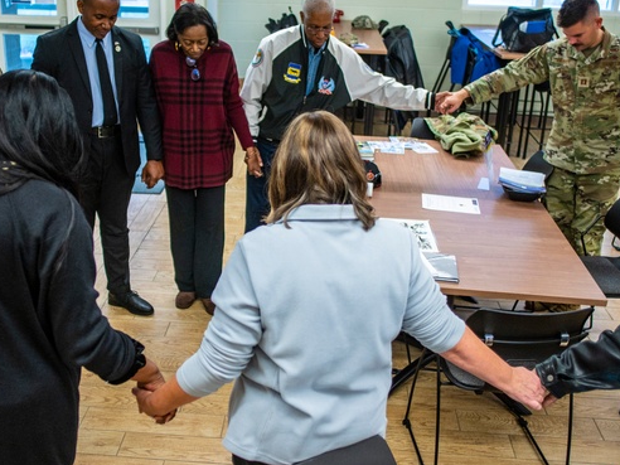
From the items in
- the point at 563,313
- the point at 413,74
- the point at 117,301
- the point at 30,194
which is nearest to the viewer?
the point at 30,194

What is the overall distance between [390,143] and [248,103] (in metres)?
0.93

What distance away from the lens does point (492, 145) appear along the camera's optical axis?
4394mm

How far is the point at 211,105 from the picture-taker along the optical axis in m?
3.53

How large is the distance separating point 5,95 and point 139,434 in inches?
73.9

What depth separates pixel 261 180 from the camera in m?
3.87

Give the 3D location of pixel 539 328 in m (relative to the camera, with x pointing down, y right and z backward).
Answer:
(0.34, 0.81, -2.58)

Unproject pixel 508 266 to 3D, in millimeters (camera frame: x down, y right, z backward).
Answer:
(129, 748, -2767)

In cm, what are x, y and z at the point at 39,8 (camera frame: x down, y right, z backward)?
(-206, -249, -662)

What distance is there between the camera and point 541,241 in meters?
3.03

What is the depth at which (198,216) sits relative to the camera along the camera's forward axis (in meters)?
3.78

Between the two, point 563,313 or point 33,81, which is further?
point 563,313

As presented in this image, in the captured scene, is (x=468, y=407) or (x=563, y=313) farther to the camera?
(x=468, y=407)

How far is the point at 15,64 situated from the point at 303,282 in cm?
641

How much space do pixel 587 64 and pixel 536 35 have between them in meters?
3.39

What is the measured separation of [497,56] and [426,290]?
16.9 feet

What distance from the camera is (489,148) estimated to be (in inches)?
170

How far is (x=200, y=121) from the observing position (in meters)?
3.53

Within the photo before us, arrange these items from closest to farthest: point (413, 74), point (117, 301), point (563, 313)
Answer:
point (563, 313), point (117, 301), point (413, 74)

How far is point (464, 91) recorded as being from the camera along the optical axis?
12.9 ft

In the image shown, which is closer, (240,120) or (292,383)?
(292,383)

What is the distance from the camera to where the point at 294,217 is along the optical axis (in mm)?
1551

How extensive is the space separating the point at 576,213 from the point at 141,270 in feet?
8.16
